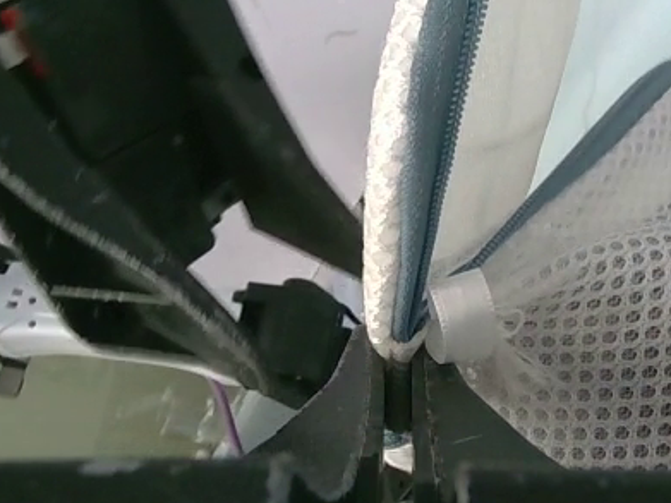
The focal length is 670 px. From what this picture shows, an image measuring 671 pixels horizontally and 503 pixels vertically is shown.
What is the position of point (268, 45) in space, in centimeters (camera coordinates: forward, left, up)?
(70.8, 7.0, 21.5)

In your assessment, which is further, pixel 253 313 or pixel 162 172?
pixel 253 313

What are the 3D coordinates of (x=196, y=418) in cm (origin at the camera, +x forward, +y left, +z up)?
(105.7, 21.5, -25.5)

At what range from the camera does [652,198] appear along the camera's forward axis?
16.9cm

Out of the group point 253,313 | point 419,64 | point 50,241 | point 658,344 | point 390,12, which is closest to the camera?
point 419,64

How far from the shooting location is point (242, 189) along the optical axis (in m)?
0.248

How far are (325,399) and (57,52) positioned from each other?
5.58 inches

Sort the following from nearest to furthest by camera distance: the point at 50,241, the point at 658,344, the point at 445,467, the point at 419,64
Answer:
the point at 445,467
the point at 419,64
the point at 658,344
the point at 50,241

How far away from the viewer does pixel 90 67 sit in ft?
0.656

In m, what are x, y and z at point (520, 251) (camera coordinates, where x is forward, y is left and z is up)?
(0.153, -0.043, 0.000)

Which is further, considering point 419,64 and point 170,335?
point 170,335

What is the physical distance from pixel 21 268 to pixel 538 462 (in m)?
0.525

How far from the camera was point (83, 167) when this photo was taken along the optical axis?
0.191 m

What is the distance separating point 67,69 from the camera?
0.195 meters

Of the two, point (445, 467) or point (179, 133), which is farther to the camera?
point (179, 133)

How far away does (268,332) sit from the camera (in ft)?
1.627

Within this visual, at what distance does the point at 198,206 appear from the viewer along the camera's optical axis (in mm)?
242

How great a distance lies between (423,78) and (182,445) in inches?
42.25

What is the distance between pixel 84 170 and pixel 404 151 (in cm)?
11.6

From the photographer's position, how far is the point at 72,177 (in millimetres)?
188

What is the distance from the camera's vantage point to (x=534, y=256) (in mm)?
152

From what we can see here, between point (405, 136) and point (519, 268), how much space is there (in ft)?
0.193
